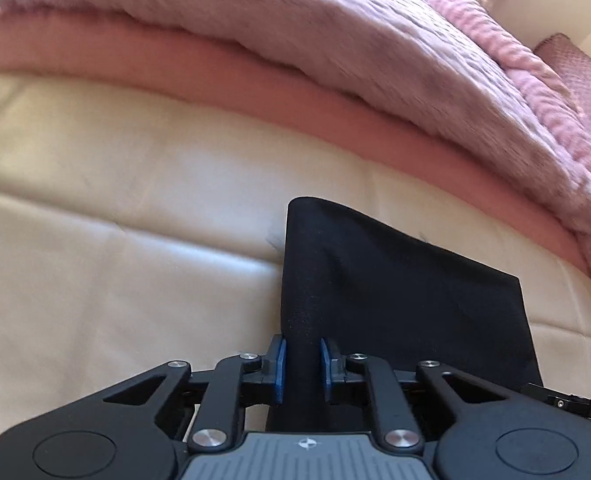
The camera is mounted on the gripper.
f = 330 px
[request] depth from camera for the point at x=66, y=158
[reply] The camera is 21.2 centimeters from the point at x=66, y=158.
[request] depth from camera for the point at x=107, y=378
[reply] The camera is 14.9 centimeters from the point at x=107, y=378.
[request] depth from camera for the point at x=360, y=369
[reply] The camera is 10.1 centimeters from the point at x=360, y=369.
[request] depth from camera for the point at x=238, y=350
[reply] The camera is 18.6 centimeters from the point at x=238, y=350.
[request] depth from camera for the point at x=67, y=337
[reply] The camera is 15.1 centimeters from the point at x=67, y=337.
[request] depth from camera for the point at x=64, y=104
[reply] The camera is 23.9 centimeters from the point at x=64, y=104.
